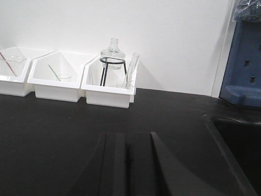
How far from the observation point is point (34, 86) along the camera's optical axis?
639mm

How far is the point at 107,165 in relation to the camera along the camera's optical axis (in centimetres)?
8.6

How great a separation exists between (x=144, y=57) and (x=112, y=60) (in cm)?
19.9

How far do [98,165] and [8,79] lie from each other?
0.635m

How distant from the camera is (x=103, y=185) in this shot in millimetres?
75

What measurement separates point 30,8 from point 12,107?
40.1 centimetres

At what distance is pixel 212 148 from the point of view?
50.3 cm

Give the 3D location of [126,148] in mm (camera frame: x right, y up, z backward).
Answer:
(-2, -23, -99)

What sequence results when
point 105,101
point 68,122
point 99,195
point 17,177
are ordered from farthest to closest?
point 105,101
point 68,122
point 17,177
point 99,195

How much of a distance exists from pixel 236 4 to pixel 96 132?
0.624m

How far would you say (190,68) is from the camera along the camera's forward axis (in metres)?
0.820

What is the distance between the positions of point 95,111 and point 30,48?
1.383ft

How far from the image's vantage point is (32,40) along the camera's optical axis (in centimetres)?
81.5

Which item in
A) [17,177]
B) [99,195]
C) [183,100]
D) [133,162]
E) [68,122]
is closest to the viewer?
[99,195]

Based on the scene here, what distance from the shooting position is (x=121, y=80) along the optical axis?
29.83 inches

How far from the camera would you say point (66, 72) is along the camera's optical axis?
2.706ft

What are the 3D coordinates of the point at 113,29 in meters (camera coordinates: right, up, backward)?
(-0.062, 0.249, -0.784)

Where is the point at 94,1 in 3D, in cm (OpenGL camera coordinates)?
(-12.8, 33.9, -75.4)

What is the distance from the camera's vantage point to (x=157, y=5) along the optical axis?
748 millimetres

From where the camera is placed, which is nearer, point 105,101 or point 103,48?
point 105,101

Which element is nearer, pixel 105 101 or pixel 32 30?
pixel 105 101

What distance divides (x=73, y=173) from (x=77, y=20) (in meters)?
0.581

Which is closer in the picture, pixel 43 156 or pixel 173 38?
pixel 43 156
